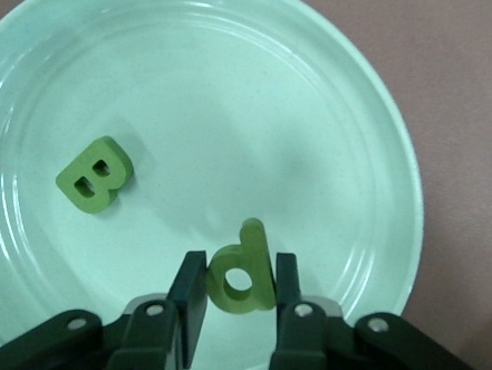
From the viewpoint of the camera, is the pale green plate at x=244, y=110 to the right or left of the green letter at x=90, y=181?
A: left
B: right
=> B
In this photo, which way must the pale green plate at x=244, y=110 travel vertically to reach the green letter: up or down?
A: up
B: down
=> B
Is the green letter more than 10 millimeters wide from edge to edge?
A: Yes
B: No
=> A
